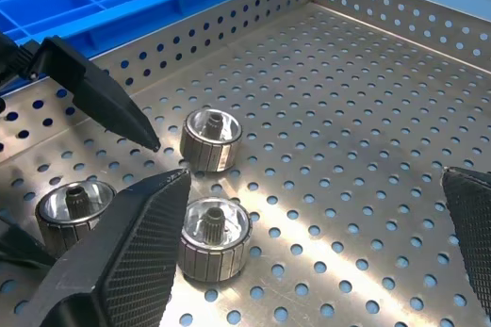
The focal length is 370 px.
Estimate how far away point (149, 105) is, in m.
0.29
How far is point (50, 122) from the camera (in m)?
0.26
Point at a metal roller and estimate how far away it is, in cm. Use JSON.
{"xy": [211, 133], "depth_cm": 23.9}
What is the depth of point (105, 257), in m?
0.06
